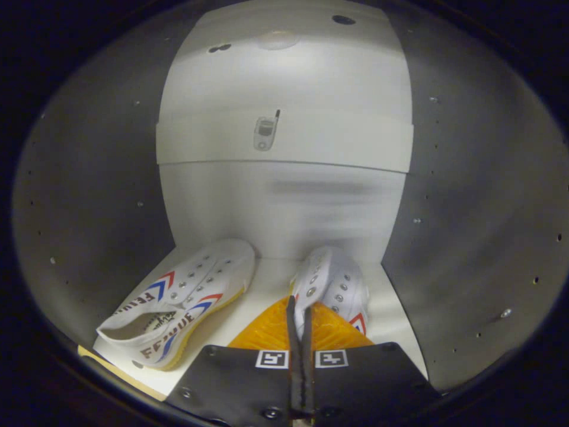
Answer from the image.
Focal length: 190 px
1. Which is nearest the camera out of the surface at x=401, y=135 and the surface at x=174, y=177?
That's the surface at x=401, y=135.
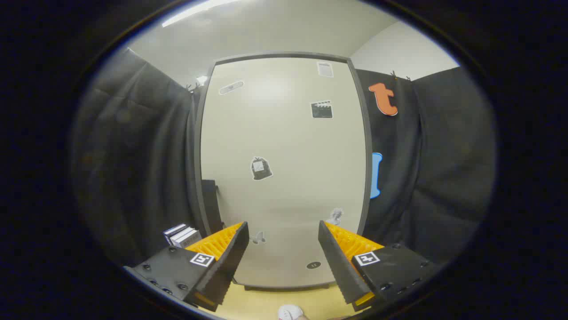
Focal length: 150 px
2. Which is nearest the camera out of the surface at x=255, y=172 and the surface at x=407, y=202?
That's the surface at x=255, y=172.
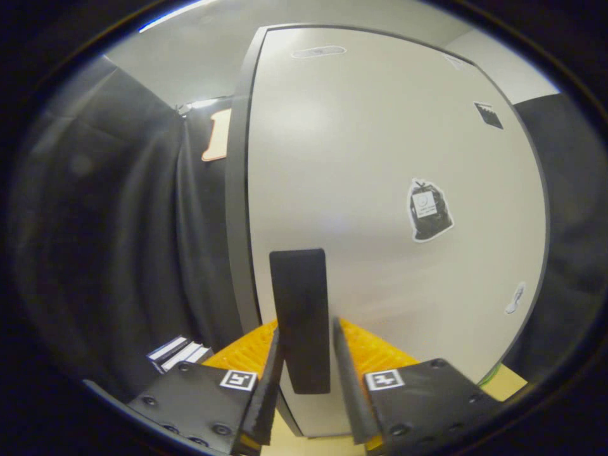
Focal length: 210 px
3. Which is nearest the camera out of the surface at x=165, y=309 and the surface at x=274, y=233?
That's the surface at x=274, y=233.
